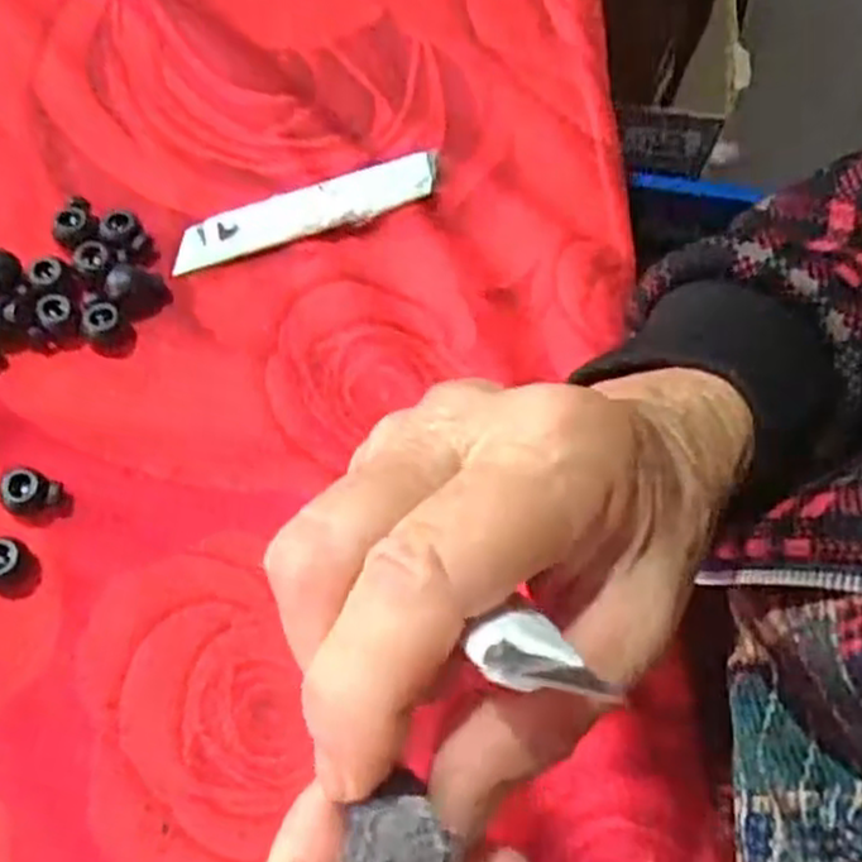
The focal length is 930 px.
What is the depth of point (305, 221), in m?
0.34
